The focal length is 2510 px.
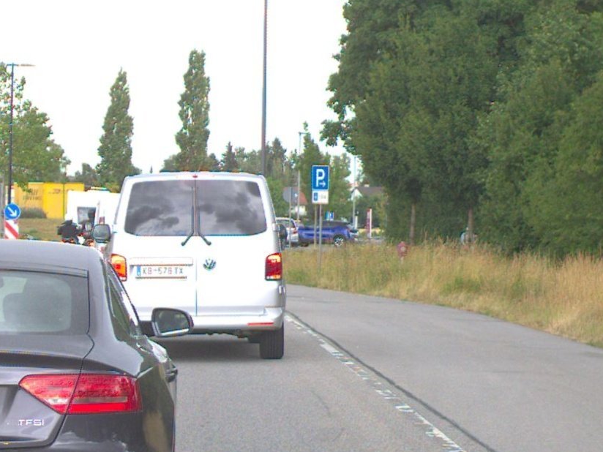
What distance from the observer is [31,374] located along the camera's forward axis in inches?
351

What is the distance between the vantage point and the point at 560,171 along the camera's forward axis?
2274 inches

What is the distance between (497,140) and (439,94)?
12.2 m

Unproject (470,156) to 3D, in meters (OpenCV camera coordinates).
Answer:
(4.56, -1.86, 68.07)

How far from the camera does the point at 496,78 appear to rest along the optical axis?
225 ft

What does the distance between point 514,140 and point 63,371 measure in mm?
53601

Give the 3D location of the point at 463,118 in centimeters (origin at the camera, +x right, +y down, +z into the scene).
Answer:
(440, -291, 6841)

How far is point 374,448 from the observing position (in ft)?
53.4

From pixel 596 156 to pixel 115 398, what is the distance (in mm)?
41585

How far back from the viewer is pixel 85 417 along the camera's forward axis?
9002 millimetres

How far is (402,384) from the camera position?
22.5 m

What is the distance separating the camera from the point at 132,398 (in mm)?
9045

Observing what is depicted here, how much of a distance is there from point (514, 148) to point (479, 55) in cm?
929

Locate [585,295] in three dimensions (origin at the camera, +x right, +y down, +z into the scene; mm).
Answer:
(4425, 1084, 39353)

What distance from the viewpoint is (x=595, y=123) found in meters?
59.4

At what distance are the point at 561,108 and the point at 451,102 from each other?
1052cm

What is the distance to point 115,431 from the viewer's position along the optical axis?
8934 mm

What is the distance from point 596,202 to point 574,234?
81cm
